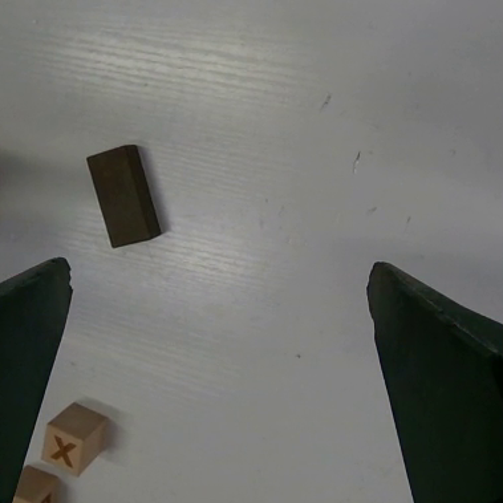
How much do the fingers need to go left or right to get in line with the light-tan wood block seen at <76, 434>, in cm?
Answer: About 10.1 centimeters left.
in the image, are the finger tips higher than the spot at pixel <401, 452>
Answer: Yes.
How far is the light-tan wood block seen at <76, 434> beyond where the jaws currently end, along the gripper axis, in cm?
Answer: Estimated 2.3 centimeters.
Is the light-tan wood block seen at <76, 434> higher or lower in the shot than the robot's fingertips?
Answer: The light-tan wood block seen at <76, 434> is lower in the shot.
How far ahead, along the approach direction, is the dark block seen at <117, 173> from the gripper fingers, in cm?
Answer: That'd be 13.9 centimeters.
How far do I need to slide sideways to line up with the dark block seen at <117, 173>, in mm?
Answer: Maybe 69 millimeters left.
